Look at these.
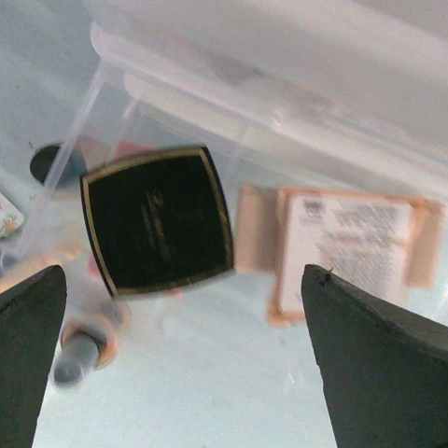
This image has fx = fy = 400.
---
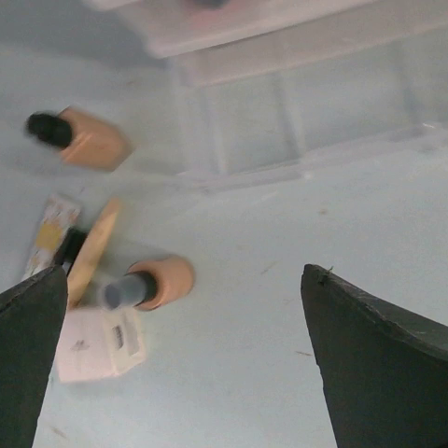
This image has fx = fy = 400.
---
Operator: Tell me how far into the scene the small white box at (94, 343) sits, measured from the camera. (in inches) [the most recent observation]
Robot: It's roughly 12.2 in from the lens.
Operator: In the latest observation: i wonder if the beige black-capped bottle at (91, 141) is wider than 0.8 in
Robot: Yes
